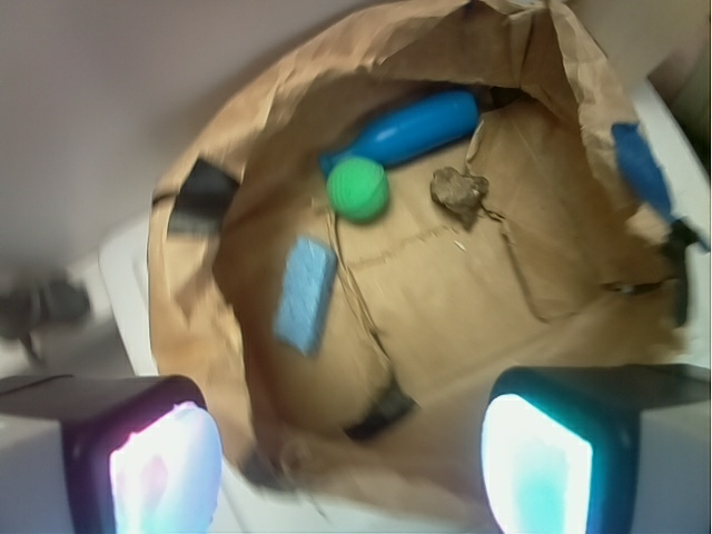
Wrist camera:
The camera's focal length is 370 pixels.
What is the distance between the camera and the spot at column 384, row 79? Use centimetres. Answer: About 23.0 cm.
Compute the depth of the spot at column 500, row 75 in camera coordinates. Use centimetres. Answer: Close to 20.2 cm.
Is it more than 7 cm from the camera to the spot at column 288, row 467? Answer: yep
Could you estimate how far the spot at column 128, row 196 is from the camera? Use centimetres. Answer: About 24.1 cm.
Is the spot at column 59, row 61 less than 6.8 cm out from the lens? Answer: nope
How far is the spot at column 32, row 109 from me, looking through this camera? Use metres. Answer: Roughly 0.159 m.
